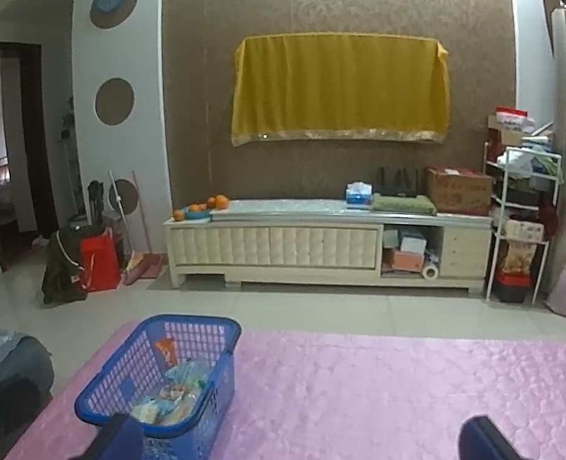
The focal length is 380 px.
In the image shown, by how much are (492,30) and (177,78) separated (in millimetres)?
1806

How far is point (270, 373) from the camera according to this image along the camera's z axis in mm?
640

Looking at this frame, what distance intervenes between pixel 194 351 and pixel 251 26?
1892 millimetres

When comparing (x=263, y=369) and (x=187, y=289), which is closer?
(x=263, y=369)

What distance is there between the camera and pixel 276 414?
1.767 ft

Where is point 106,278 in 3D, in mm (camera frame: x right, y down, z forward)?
(-1051, 249, 2065)

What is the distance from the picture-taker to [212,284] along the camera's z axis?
204.3cm

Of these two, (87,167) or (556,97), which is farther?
(87,167)

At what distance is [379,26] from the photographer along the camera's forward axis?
1806mm

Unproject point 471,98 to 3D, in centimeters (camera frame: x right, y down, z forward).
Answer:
(100.9, -77.7, 182.7)

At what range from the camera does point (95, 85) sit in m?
2.10

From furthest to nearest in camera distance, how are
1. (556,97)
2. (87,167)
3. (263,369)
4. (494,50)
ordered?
1. (87,167)
2. (494,50)
3. (556,97)
4. (263,369)

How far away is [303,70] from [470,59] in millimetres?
913

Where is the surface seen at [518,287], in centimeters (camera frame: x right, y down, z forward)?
(121.1, 24.4, 166.1)

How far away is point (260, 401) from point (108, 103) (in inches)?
85.90

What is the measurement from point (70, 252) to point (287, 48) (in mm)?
1612

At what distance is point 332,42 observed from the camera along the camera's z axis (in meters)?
1.82

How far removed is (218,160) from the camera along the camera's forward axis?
7.135ft

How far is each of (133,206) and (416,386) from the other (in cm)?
210.7

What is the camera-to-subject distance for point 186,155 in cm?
219.6

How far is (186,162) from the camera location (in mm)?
2213

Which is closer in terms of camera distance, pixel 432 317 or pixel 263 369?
pixel 263 369

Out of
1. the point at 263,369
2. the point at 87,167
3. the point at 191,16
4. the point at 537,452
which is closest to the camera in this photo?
the point at 537,452
